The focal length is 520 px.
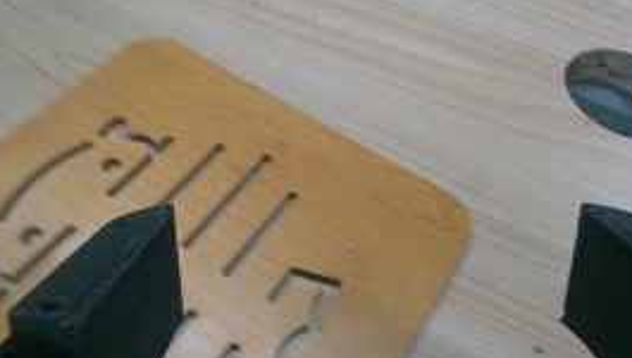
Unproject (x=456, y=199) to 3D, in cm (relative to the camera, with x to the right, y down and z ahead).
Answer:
(4.7, 0.7, 17.0)

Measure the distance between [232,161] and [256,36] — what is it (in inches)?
2.49

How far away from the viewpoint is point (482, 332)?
0.144m

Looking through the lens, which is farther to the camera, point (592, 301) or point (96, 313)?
point (592, 301)

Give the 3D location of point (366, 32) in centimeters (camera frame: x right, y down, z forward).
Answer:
(2.1, -6.0, 21.4)

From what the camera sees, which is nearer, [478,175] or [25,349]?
[25,349]

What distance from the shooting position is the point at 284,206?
16.2cm

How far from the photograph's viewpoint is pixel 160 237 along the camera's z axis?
0.271 feet

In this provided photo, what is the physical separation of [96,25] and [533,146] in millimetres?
172

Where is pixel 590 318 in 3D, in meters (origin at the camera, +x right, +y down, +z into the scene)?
(0.047, 0.024, 0.086)

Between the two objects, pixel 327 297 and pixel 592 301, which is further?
pixel 327 297

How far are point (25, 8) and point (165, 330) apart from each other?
18.0 centimetres

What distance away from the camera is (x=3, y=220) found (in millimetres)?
155

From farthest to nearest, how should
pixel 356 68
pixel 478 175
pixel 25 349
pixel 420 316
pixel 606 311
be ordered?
pixel 356 68 > pixel 478 175 > pixel 420 316 > pixel 606 311 > pixel 25 349

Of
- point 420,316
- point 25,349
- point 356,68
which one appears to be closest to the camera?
point 25,349

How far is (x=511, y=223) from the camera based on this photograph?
166mm

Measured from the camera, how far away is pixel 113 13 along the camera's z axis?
0.691ft

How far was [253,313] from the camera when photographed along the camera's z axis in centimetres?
14.3

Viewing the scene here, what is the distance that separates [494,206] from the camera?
0.555 ft

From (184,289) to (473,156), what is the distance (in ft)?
0.348

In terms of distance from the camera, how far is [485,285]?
0.153 m

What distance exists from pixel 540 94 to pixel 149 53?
150mm

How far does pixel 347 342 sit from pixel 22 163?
116 mm
